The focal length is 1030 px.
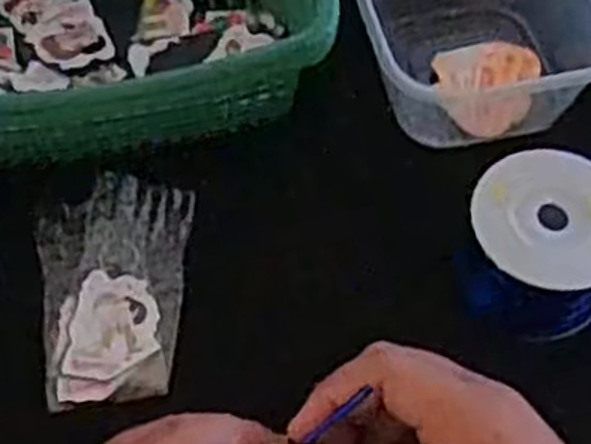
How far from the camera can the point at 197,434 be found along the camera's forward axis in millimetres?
361

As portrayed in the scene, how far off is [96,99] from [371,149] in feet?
0.442

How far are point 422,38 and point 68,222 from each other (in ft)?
0.656

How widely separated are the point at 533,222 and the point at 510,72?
0.117 metres

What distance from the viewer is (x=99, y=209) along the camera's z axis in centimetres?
47.1

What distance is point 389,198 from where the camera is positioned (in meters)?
0.513

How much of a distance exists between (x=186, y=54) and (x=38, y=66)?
72 mm

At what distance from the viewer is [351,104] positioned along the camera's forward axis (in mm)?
505

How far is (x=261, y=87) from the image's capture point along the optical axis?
50.4 cm

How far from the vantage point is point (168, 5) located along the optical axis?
1.742 ft

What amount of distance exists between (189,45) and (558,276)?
21.6cm

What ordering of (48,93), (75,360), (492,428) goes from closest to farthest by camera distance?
(492,428) < (75,360) < (48,93)

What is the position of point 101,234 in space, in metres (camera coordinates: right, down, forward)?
(-0.088, 0.006, 0.465)

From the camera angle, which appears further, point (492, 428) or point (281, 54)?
point (281, 54)

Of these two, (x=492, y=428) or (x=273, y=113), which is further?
(x=273, y=113)

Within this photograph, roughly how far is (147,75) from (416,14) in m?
0.139

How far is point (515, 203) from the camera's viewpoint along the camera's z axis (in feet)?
1.410

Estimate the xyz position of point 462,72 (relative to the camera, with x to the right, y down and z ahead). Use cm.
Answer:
(8.3, -7.4, 51.4)

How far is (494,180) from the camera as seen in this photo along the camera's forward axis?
435mm

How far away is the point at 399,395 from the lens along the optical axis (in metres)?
0.361

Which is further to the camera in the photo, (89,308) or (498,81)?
(498,81)

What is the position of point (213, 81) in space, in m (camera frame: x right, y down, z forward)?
(-0.040, -0.068, 0.502)

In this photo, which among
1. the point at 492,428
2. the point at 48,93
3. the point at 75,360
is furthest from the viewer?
the point at 48,93
